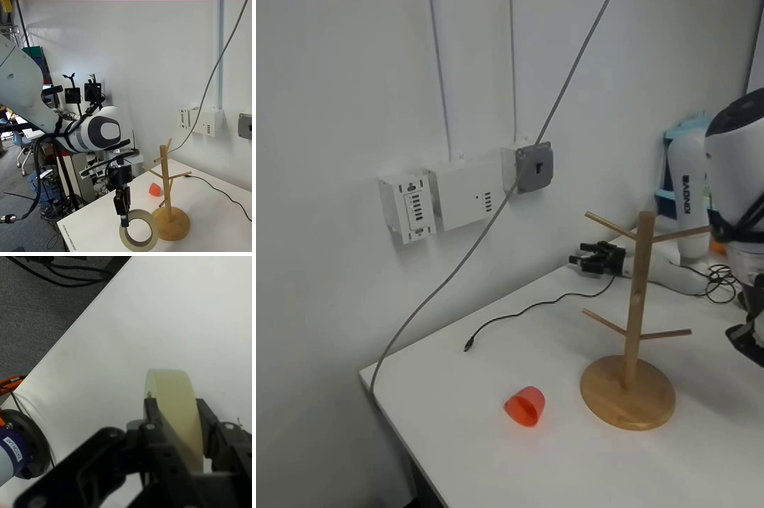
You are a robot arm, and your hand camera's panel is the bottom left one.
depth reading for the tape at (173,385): 17 centimeters
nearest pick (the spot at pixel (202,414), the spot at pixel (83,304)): the spot at pixel (202,414)
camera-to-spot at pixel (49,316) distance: 131 centimeters
